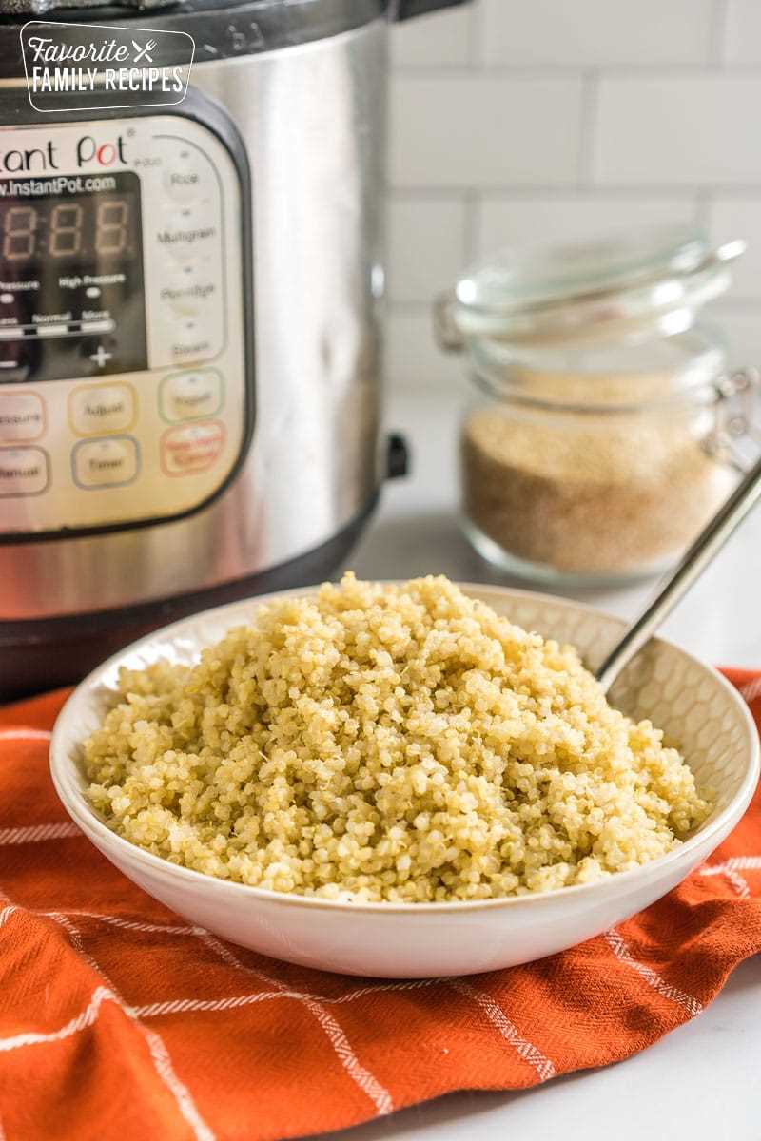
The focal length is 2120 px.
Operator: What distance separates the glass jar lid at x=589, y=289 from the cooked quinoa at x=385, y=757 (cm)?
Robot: Estimated: 25.1 cm.
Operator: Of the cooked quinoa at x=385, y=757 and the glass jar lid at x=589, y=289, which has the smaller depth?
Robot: I'd say the cooked quinoa.
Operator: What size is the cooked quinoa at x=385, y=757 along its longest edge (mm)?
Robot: around 157 mm
